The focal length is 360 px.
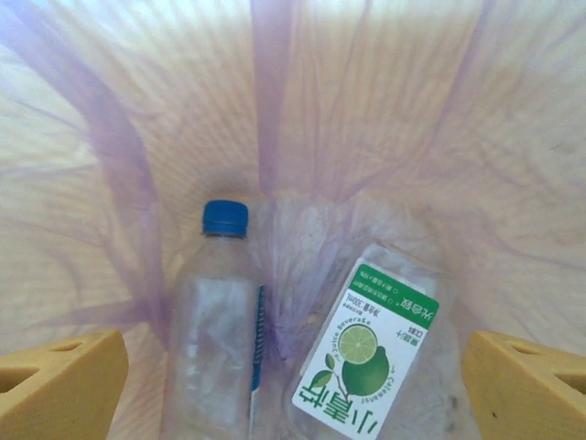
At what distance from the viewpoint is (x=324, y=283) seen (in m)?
0.261

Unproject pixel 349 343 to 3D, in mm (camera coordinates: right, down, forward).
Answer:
(35, 75, 215)

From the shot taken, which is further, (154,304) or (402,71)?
(154,304)

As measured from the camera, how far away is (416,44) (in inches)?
3.88

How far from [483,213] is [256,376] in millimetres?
159

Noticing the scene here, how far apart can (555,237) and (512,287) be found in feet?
0.142

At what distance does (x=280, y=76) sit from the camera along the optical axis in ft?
0.377

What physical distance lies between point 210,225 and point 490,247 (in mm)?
165

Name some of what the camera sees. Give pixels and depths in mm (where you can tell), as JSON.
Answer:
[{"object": "clear blue-capped bottle", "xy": [215, 330]}, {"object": "lime-labelled bottle", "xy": [374, 358], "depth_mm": 212}]

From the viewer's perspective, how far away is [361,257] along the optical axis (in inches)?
9.55

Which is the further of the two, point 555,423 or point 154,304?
point 154,304

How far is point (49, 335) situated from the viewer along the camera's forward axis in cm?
14.8

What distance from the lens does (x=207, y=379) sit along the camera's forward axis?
20.8 centimetres

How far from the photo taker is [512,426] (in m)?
0.074

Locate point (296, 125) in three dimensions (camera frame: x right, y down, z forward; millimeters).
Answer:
(2, -38, 149)

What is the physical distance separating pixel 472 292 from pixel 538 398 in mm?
162

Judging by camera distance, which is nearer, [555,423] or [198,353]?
[555,423]

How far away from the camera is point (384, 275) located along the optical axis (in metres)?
0.218
